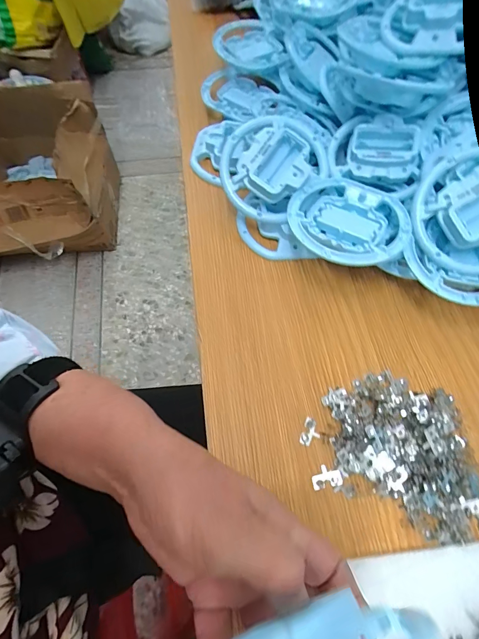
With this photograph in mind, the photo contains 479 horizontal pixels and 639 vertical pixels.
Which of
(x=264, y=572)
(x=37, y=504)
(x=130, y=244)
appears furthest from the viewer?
(x=130, y=244)

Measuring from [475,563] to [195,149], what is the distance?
1.481ft

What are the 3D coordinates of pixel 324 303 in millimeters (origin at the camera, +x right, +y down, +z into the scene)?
(80, -15, 329)

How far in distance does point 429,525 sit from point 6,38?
2.272 metres

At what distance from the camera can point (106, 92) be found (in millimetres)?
2005

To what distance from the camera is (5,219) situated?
1.075m

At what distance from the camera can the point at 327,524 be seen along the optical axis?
0.247 meters

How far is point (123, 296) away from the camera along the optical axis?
3.988 feet

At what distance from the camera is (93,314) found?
1.181m

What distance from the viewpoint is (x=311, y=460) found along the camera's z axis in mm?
266

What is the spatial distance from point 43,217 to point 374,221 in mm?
1129

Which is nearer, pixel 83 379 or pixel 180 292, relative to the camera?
pixel 83 379

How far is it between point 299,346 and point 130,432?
15.9 cm

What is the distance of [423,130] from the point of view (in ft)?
1.089

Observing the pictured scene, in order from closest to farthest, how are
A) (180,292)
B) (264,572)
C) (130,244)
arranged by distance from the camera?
(264,572), (180,292), (130,244)

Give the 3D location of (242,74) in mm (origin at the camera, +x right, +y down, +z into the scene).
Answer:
(4, -319, 457)

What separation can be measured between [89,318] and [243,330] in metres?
0.998

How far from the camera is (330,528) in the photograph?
246mm

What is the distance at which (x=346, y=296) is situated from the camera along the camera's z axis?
0.334 metres

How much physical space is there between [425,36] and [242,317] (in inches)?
12.05

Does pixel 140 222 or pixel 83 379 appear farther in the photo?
pixel 140 222

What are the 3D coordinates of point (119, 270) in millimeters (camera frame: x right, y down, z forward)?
(-435, -179, 1272)

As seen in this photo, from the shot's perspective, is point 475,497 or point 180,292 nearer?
point 475,497
